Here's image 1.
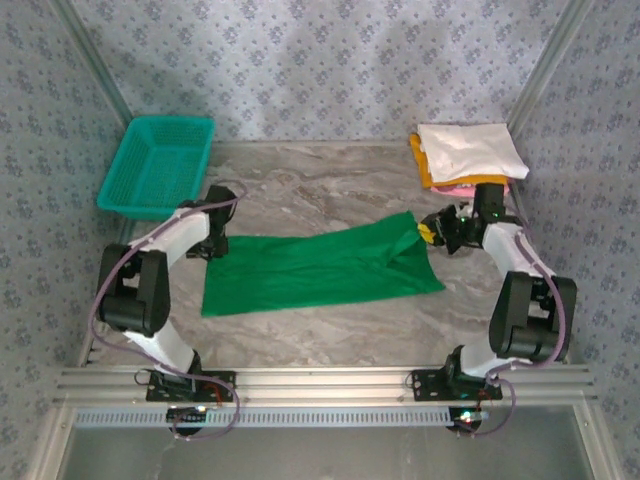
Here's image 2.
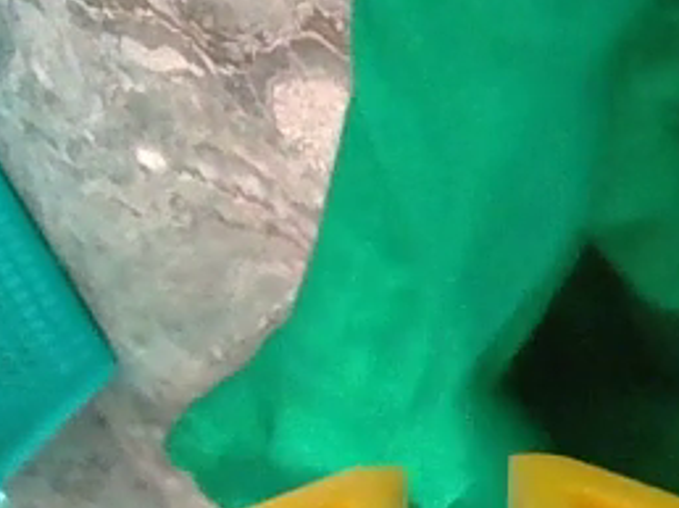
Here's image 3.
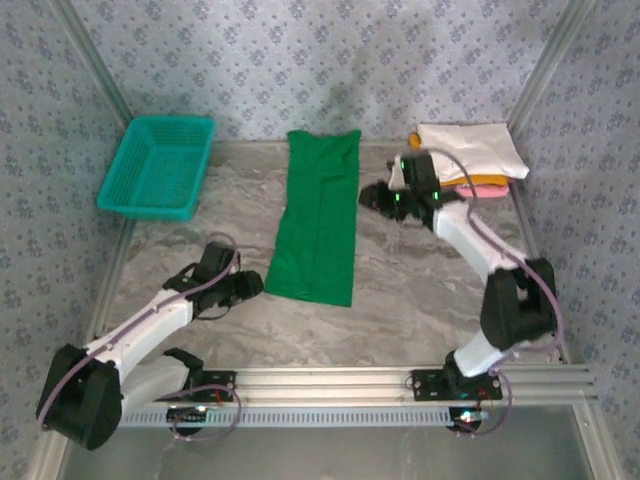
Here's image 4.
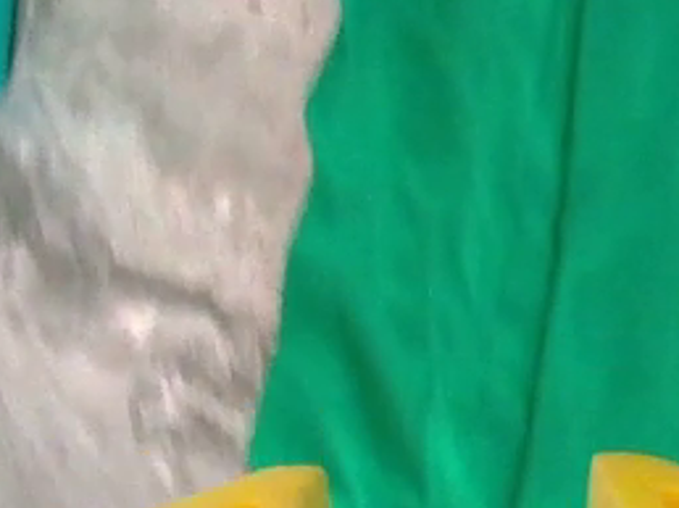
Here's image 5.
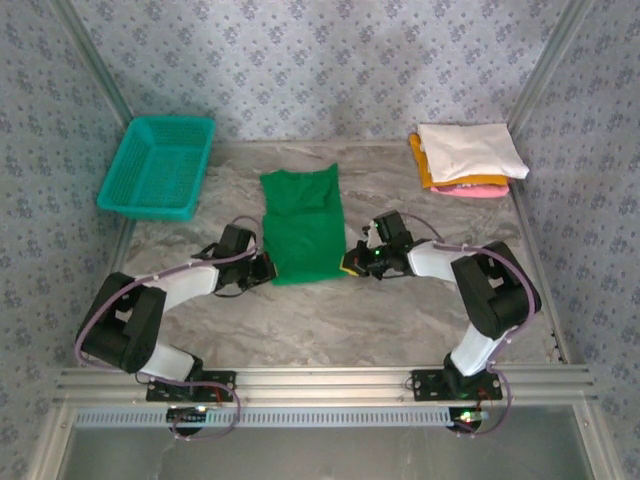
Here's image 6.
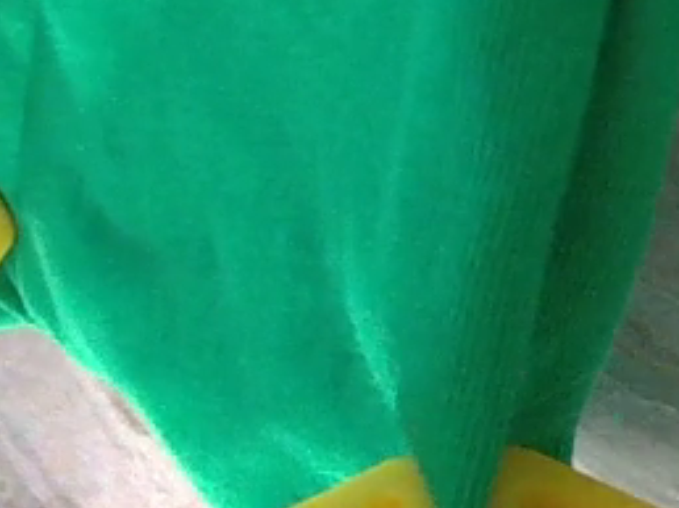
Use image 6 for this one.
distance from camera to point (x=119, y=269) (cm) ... 19.7
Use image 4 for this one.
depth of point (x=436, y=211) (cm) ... 32.3
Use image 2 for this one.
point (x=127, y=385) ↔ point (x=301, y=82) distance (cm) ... 45.9
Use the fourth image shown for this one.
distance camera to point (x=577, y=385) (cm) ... 28.2
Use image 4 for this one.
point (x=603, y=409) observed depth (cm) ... 27.5
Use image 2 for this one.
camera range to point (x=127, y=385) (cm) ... 73.9
